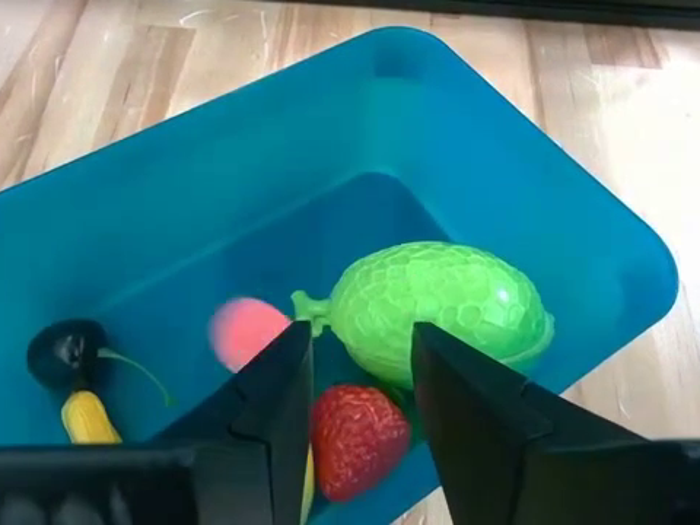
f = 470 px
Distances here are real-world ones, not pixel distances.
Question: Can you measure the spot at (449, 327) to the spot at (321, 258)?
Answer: 7.3 centimetres

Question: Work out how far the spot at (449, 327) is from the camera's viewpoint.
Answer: 13.7 centimetres

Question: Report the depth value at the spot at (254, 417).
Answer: 6.3 centimetres

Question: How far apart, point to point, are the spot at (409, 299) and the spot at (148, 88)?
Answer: 18.4 centimetres

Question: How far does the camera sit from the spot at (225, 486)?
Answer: 3.8 centimetres

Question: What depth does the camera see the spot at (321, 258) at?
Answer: 19.4 centimetres

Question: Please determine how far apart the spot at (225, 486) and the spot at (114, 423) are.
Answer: 14.6 centimetres

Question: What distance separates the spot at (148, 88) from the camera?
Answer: 23.7 centimetres

